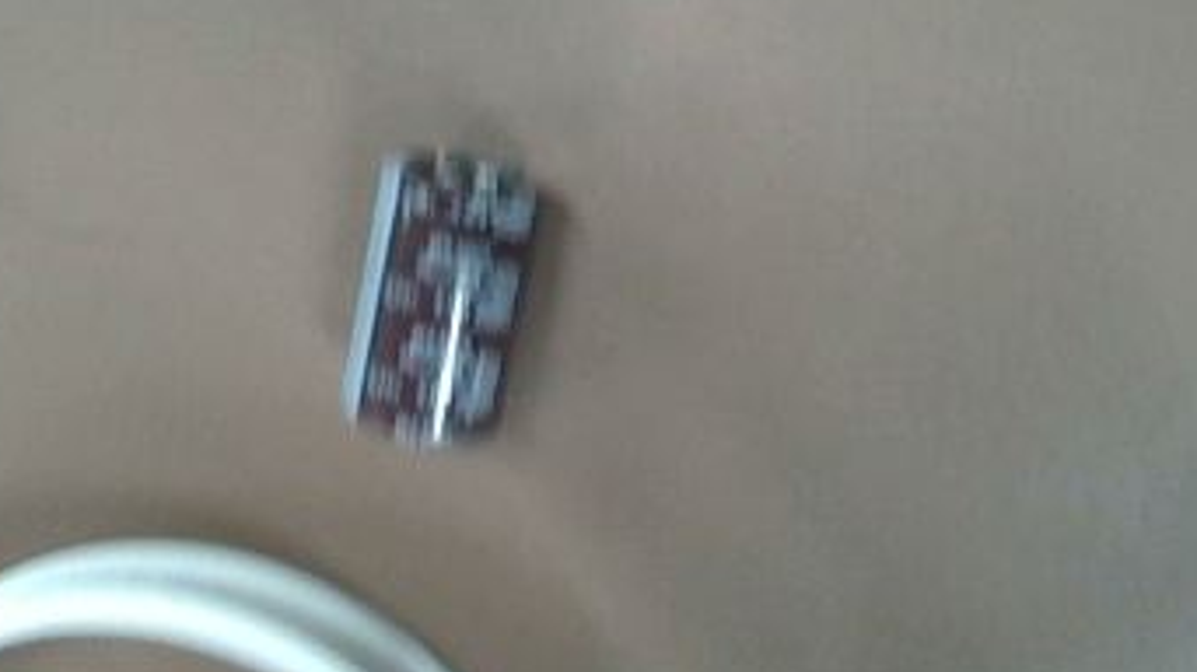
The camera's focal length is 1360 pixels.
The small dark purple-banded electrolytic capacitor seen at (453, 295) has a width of 3 centimeters.
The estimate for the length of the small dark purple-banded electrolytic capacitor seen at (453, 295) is 5 centimeters.
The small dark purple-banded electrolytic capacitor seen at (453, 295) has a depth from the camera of 23 centimeters.
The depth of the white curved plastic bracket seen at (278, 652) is 25 centimeters.
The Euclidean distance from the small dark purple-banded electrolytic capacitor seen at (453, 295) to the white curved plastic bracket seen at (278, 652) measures 8 centimeters.
